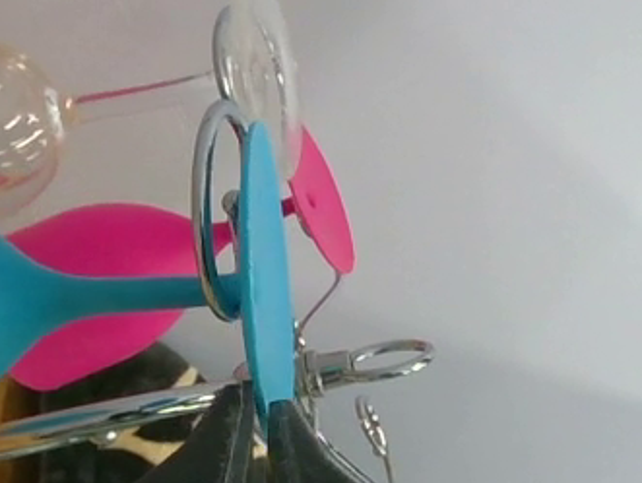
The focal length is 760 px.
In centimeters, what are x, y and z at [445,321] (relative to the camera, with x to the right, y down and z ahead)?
(11.0, 7.2, 68.9)

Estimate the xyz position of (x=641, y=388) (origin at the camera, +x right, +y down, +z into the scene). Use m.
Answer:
(0.324, 0.151, 0.784)

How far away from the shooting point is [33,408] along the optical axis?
651mm

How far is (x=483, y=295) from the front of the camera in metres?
0.669

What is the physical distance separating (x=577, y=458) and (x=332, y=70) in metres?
0.587

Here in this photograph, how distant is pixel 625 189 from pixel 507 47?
0.168 m

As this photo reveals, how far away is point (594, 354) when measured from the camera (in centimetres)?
73.6

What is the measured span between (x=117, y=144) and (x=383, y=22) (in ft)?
0.646

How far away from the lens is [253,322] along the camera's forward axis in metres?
0.156

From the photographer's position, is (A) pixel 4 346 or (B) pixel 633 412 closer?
(A) pixel 4 346

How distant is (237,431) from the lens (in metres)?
0.114

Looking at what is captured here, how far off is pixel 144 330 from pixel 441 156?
29.0cm

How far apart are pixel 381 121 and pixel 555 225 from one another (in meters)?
0.180

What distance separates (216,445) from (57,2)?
1.369 ft

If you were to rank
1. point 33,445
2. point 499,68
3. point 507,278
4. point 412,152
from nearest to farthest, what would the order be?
point 33,445
point 499,68
point 412,152
point 507,278

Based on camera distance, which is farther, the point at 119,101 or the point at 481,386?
the point at 481,386

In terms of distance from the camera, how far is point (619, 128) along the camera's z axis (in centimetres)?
55.8

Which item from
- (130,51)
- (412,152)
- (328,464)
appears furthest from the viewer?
(412,152)

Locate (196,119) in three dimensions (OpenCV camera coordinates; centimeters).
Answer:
(-8.5, -8.2, 52.0)

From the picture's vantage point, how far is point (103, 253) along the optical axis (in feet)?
1.107

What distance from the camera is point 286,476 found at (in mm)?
96

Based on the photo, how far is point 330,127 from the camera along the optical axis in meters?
0.536

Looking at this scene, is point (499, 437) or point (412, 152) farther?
point (499, 437)
